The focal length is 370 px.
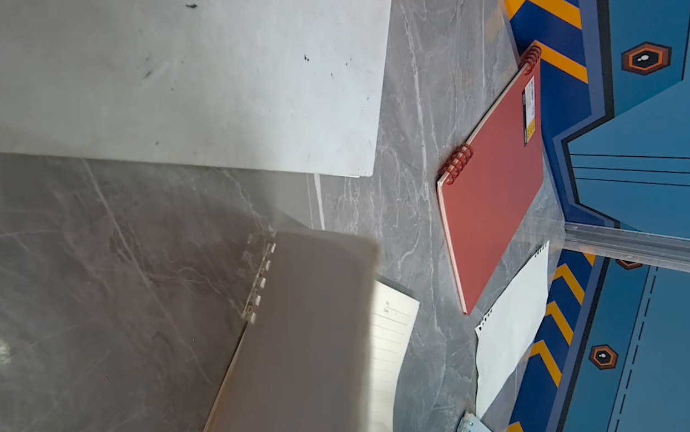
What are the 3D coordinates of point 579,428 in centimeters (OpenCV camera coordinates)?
(43.6, 37.2, 67.4)

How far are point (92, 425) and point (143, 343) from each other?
0.123ft

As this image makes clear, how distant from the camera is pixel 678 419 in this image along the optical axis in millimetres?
615

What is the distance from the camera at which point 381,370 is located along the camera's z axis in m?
0.319

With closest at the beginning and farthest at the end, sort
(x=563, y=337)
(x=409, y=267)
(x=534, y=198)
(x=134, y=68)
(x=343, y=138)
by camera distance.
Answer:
1. (x=134, y=68)
2. (x=343, y=138)
3. (x=409, y=267)
4. (x=534, y=198)
5. (x=563, y=337)

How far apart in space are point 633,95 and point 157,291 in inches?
22.33

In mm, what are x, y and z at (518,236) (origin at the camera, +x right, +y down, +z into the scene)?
(251, 30, 548)

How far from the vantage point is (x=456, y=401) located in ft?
1.530

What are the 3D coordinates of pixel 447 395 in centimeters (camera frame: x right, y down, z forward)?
(12.4, 20.6, 44.1)

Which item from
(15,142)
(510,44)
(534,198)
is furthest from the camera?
(534,198)

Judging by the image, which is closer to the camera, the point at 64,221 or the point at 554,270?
the point at 64,221

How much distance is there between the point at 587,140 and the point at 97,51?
0.635 m

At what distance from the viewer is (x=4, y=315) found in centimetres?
13.1

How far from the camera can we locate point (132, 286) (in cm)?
16.2

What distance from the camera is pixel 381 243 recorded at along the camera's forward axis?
300 mm

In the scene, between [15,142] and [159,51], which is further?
[159,51]

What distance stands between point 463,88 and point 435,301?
197 mm

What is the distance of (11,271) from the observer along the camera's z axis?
132 millimetres

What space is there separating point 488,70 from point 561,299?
581 mm

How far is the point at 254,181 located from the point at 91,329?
0.327ft

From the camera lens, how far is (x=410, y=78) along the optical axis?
0.298 meters

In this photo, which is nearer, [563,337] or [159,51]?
[159,51]

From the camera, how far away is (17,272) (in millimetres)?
133
